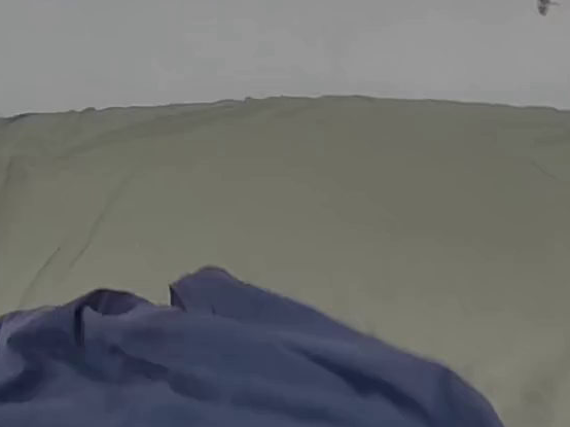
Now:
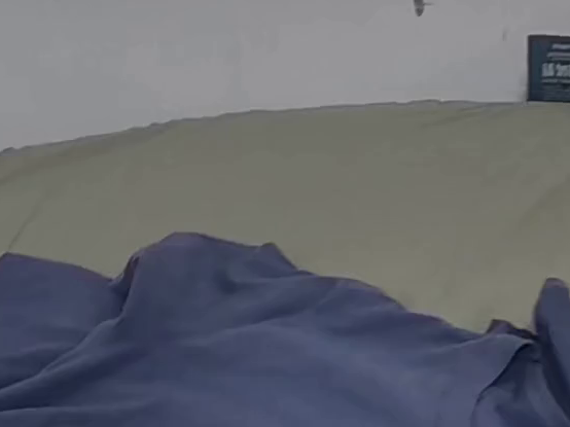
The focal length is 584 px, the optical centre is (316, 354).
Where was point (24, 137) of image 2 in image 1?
[105, 97]
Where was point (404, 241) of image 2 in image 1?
[539, 294]
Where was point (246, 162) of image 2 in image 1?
[354, 162]
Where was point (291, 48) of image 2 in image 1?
[402, 34]
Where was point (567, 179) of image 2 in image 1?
out of view
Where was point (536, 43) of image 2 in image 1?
out of view
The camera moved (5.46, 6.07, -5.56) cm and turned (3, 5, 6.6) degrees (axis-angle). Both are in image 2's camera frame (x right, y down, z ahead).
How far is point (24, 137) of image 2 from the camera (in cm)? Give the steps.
Match in image 1: (105, 97)
Lens distortion: too large to triangulate
Depth by eye ≈ 115.2 cm
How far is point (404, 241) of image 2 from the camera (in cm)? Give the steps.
Match in image 1: (539, 294)
Lens distortion: too large to triangulate
Depth by eye ≈ 52.4 cm
